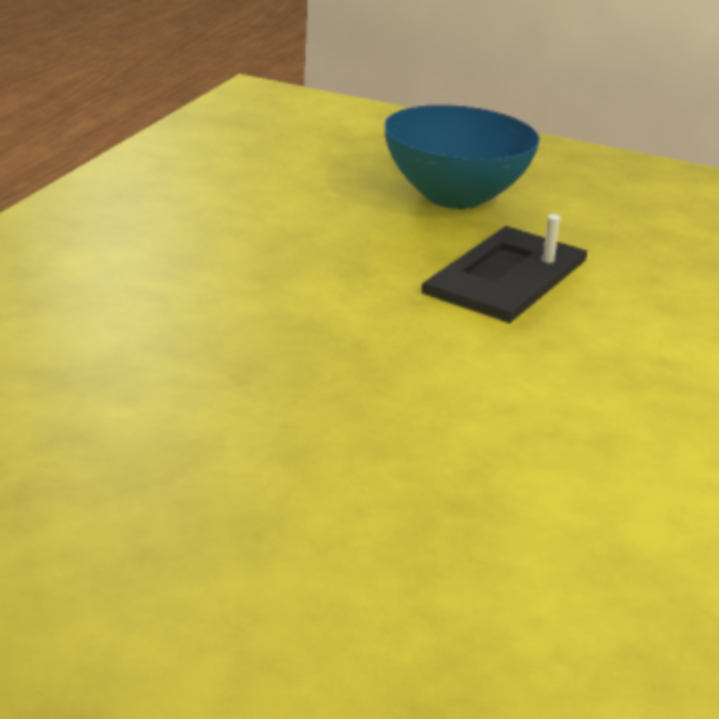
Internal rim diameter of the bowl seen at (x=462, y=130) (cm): 12 centimeters
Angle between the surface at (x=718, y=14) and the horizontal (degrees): 90°
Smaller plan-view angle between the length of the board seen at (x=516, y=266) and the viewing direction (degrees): 30°
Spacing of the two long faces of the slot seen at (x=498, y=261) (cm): 3 centimeters
